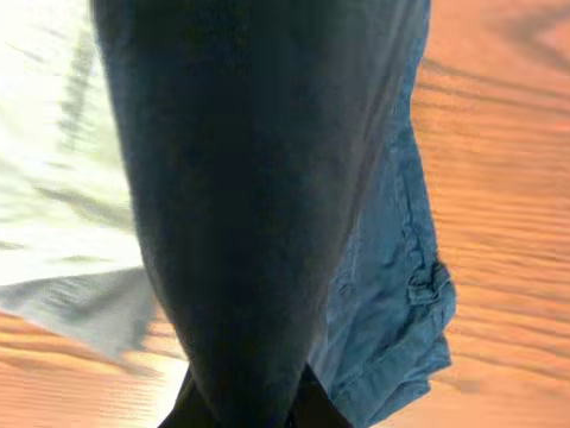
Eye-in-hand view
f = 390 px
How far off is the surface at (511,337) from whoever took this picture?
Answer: 27.0 cm
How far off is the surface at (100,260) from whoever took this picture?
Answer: 21.8 cm
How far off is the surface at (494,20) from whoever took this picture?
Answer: 28.2 cm
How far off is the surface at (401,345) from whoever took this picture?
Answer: 25.3 cm
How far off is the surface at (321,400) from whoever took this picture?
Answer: 6.1 cm
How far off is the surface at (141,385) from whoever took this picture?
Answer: 24.8 cm
